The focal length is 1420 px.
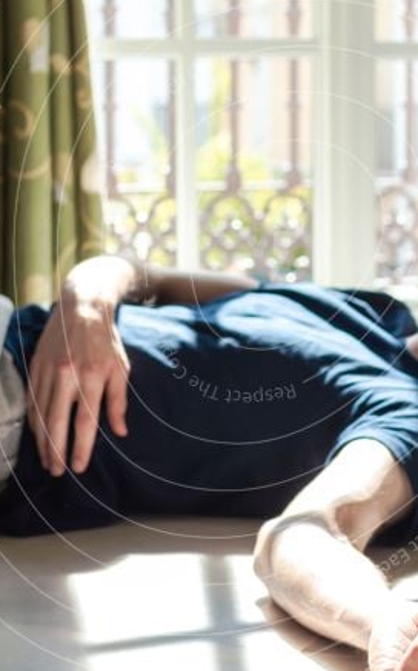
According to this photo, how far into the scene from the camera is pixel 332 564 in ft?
3.83

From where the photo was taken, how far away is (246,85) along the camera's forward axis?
246 centimetres

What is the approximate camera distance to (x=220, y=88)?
2.47 metres

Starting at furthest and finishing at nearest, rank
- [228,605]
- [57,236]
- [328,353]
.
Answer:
[57,236], [328,353], [228,605]

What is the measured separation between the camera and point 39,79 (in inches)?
82.8

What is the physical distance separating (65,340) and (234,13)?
4.33 feet

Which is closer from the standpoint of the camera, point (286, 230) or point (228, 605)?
point (228, 605)

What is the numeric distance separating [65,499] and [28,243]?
2.46ft

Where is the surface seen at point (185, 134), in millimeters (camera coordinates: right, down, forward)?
(-40, -336, 2370)

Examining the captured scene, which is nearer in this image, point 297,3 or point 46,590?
point 46,590

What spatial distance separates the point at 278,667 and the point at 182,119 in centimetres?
138

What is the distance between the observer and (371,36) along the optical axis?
2396 mm

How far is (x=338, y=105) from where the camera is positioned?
2441mm

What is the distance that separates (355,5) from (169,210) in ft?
1.56

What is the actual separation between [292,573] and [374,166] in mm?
1370

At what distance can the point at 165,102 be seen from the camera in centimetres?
242

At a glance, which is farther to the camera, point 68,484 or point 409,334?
point 409,334

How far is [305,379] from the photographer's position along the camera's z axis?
1.46 metres

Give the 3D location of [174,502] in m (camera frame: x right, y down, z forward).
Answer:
(-0.04, 0.17, 1.48)

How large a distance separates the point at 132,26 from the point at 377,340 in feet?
3.42

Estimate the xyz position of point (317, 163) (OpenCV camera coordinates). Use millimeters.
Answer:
(188, -298, 2452)

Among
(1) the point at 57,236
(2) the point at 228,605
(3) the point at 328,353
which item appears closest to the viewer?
(2) the point at 228,605

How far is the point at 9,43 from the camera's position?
210 centimetres
